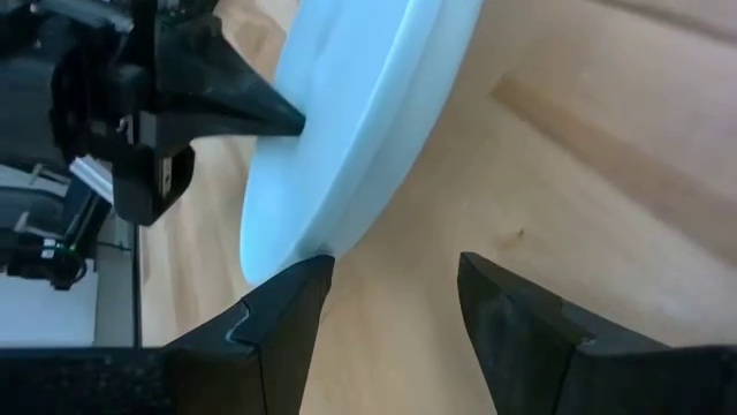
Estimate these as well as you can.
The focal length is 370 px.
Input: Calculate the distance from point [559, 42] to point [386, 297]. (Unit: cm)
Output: 11.1
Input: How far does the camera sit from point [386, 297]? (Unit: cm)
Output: 14.9
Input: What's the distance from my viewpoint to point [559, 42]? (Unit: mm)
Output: 125
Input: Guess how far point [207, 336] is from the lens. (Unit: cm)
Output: 6.0
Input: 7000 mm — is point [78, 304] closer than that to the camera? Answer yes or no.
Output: Yes.
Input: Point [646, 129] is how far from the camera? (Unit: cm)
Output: 10.1
